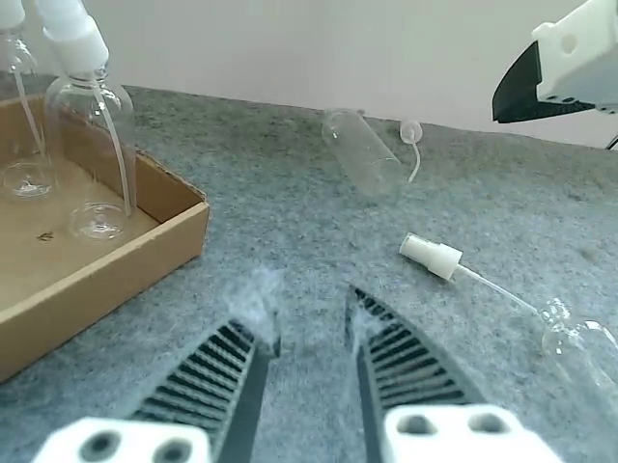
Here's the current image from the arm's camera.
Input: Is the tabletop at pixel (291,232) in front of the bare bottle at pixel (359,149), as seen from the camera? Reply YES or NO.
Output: YES
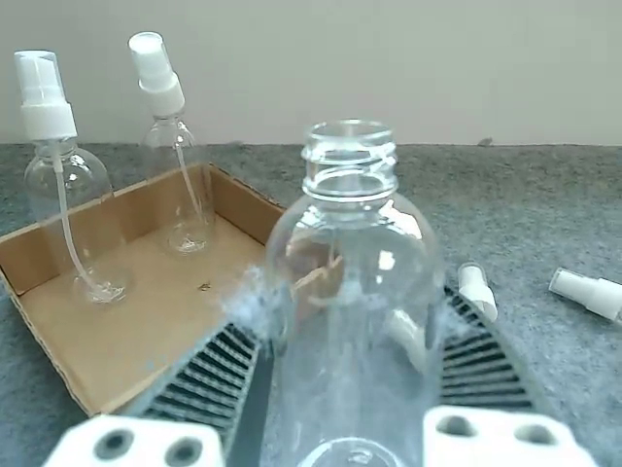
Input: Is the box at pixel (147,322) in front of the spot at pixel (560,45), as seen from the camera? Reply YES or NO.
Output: YES
